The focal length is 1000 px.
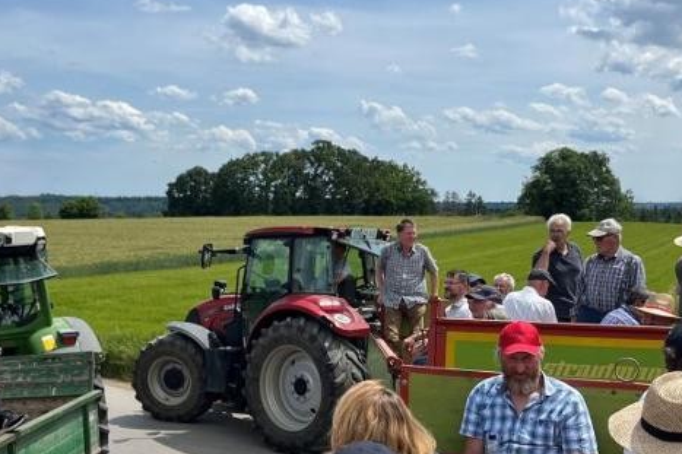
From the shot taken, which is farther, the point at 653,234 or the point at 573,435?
the point at 653,234

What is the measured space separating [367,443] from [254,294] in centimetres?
760

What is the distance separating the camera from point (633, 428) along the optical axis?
3346mm

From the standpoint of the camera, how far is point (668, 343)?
4642 mm

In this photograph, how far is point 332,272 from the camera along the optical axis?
33.6 ft

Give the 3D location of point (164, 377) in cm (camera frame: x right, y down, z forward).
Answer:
(-193, 165, 1072)

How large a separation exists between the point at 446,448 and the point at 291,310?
13.3 ft

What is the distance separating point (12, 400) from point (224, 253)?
402 cm

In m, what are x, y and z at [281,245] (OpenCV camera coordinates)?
(-0.62, 0.20, 10.26)

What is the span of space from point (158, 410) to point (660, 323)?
5692 mm

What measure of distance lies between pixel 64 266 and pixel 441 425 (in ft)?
103

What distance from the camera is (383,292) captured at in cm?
1070

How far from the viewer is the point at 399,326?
10753 millimetres

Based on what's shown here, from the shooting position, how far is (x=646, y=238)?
57.5 m

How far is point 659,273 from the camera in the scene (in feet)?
107

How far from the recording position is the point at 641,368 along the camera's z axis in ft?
19.5

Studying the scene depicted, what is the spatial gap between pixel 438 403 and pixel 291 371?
4.06 metres

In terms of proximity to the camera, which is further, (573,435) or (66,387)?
(66,387)

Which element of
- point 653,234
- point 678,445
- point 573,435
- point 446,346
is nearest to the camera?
point 678,445

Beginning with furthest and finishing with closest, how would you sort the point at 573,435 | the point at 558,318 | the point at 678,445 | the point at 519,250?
the point at 519,250, the point at 558,318, the point at 573,435, the point at 678,445

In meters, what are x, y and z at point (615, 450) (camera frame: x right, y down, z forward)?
(1.44, 1.18, 5.29)

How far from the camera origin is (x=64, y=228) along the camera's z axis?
56.8m

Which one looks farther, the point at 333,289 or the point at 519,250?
the point at 519,250
